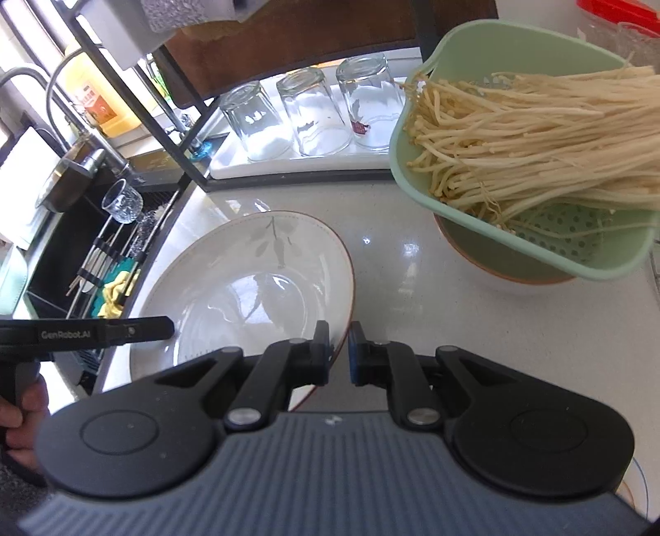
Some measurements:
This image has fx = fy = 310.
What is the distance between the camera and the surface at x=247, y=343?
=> 7.3in
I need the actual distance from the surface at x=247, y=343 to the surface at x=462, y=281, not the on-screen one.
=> 6.1in
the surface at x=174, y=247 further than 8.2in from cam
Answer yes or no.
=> yes
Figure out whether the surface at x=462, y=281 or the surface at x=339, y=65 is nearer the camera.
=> the surface at x=462, y=281
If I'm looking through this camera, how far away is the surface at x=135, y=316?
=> 11.7in
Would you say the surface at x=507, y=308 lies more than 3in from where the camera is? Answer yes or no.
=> yes
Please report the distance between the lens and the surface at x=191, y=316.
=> 8.0in
